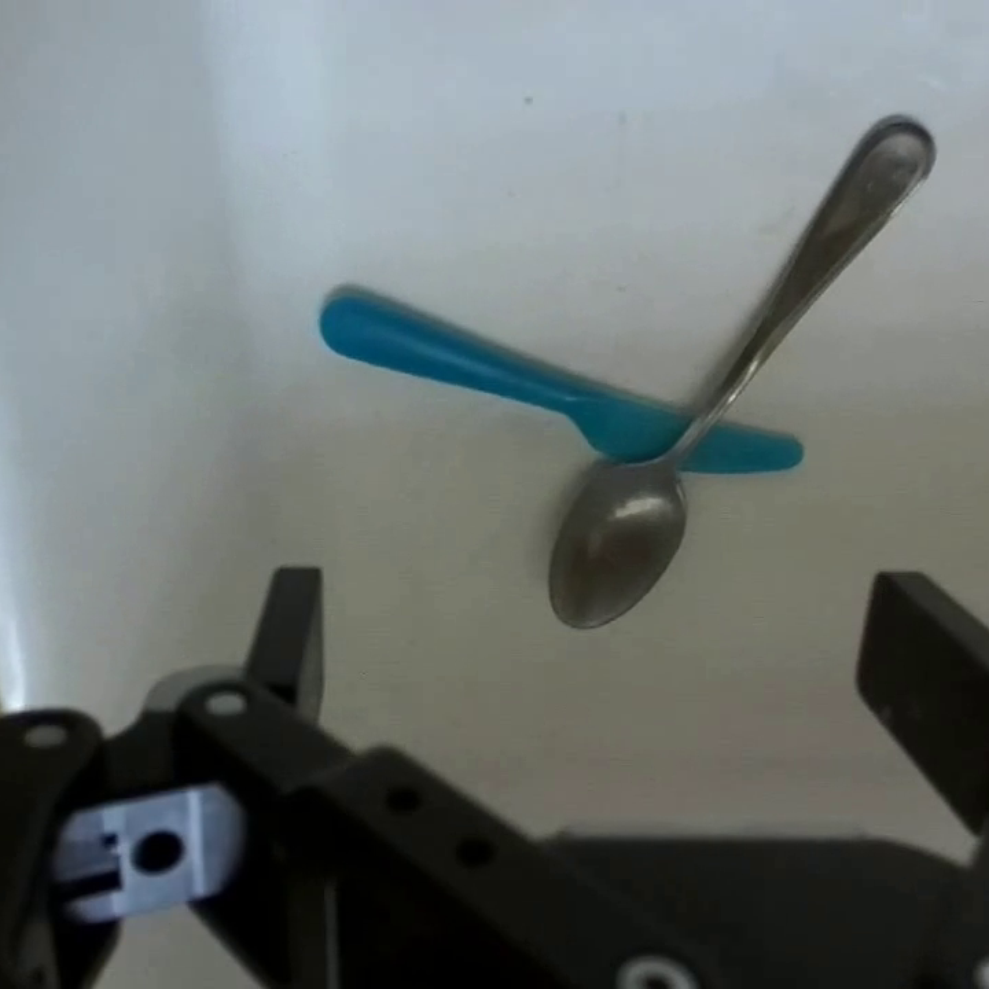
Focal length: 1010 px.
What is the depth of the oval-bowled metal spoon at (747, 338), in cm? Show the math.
Actual span ≈ 19.6 cm
Edge pixels: (561, 620), (894, 117)
Span in pixels = √((894 − 561)² + (620 − 117)²) = 603 px
Distance = focal length × actual span ÷ span in pixels = 1010 × 19.6 ÷ 603 = 32.8 cm
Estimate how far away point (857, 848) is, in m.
0.093
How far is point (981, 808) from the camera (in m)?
0.128
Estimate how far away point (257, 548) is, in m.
0.383
